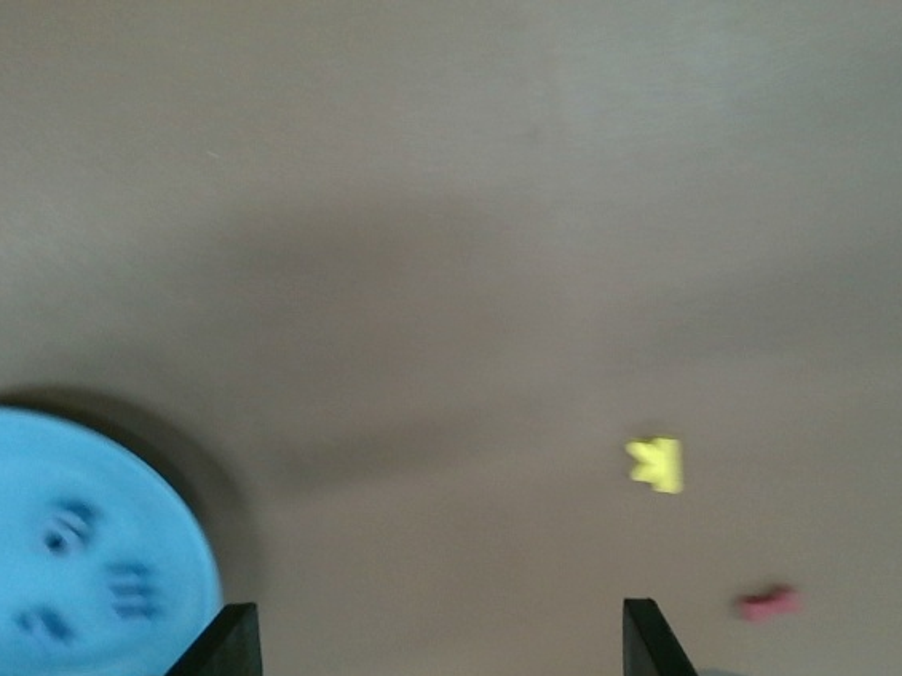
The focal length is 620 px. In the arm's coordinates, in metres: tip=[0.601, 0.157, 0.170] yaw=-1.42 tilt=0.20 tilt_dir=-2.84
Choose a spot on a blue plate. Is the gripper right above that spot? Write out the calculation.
Blue plate: at (64, 480)
Where the gripper would land: (448, 397)
Offset right in the image ≈ -0.203 m
Offset up in the image ≈ -0.040 m
Image right, in the arm's axes = (cos(yaw), sin(yaw)) = (cos(-1.42), sin(-1.42)) = (0.150, -0.989)
Image up, in the arm's axes = (-sin(yaw), cos(yaw)) = (0.989, 0.150)
Move = offset right × image right + offset up × image up = -0.203 × (0.150, -0.989) + (-0.040) × (0.989, 0.150) = (-0.070, 0.195) m
New position = tip + move = (0.601, 0.157) + (-0.070, 0.195) = (0.531, 0.352) m
Length of the move = √((-0.070)² + 0.195²) = 0.207 m
Lined up (within 0.02 m)? 0.207 ≥ 0.02, so no
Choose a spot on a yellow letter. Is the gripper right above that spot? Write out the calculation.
Yellow letter: at (658, 462)
Where the gripper would land: (448, 397)
Offset right in the image ≈ 0.114 m
Offset up in the image ≈ -0.039 m
Image right, in the arm's axes = (cos(yaw), sin(yaw)) = (cos(-1.42), sin(-1.42)) = (0.150, -0.989)
Image up, in the arm's axes = (-sin(yaw), cos(yaw)) = (0.989, 0.150)
Move = offset right × image right + offset up × image up = 0.114 × (0.150, -0.989) + (-0.039) × (0.989, 0.150) = (-0.021, -0.119) m
New position = tip + move = (0.601, 0.157) + (-0.021, -0.119) = (0.580, 0.038) m
Length of the move = √((-0.021)² + (-0.119)²) = 0.121 m
Lined up (within 0.02 m)? 0.121 ≥ 0.02, so no
